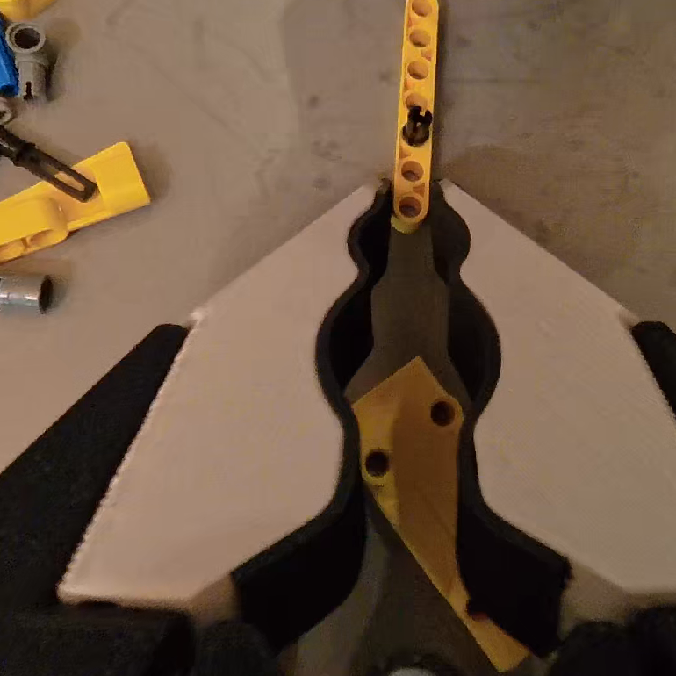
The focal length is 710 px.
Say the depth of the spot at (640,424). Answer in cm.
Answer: Estimated at 7.9 cm.
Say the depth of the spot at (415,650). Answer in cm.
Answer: Estimated at 14.2 cm.
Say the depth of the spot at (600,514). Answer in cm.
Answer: Estimated at 7.0 cm.
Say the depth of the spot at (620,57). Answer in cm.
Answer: Estimated at 16.3 cm.
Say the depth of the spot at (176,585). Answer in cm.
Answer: Estimated at 6.9 cm.
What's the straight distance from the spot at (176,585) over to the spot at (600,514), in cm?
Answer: Best guess: 4.1 cm.
